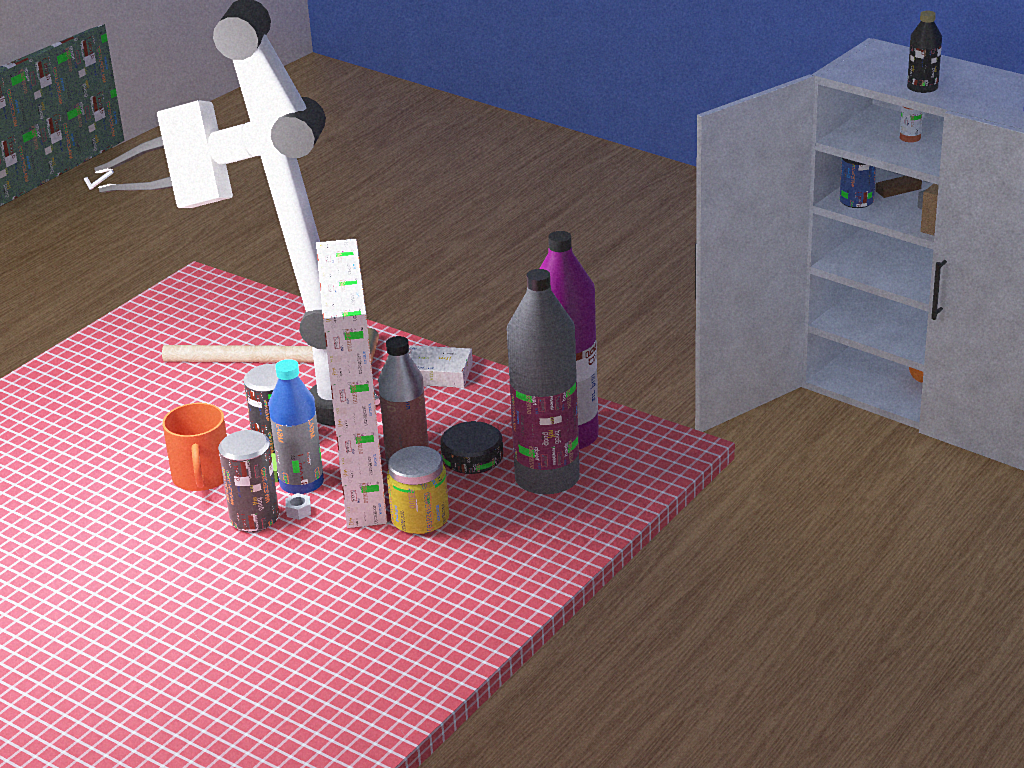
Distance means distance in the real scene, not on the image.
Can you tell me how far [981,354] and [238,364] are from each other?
182.3 cm

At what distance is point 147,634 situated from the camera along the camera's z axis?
93.54 inches

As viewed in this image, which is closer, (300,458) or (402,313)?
(300,458)

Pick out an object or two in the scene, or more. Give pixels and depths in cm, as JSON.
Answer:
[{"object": "box", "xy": [442, 365], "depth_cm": 282.0}, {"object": "nut", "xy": [298, 506], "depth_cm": 255.8}]

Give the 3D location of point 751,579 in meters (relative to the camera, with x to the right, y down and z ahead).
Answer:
(0.478, 0.390, 3.874)

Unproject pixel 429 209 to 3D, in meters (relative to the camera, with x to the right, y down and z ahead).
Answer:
(-0.225, -0.476, 5.296)

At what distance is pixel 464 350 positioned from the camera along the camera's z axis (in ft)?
9.360

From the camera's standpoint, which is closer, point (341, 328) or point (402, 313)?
point (341, 328)

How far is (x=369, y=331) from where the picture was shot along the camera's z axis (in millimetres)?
2913

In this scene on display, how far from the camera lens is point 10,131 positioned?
537.7 centimetres

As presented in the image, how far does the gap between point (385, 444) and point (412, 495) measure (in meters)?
0.177

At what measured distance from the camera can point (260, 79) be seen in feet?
8.144

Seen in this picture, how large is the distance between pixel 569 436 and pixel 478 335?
2.183 m

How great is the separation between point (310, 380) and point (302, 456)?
29.2cm

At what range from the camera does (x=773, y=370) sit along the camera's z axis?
4.372 meters

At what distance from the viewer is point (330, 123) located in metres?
5.797

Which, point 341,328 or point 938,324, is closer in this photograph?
point 341,328

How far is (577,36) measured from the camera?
550.8 cm
